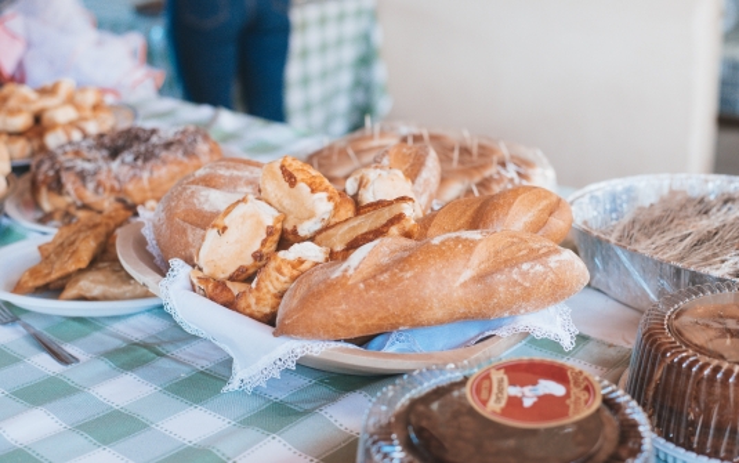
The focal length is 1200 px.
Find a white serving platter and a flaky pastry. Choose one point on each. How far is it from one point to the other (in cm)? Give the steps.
White serving platter: at (332, 355), depth ≈ 103.7 cm
Flaky pastry: at (264, 282), depth ≈ 108.5 cm
Gap across the image ≈ 8.7 cm
Depth gap = 108.5 − 103.7 = 4.8 cm
Total distance = √(gap across the image² + depth gap²) = √(8.7² + 4.8²) = 9.9 cm
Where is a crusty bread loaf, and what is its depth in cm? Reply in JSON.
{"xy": [430, 284], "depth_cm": 101.9}
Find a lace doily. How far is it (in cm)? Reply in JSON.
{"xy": [285, 353], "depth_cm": 104.1}
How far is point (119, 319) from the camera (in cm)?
129.1
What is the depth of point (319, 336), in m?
1.039
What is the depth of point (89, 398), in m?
1.124
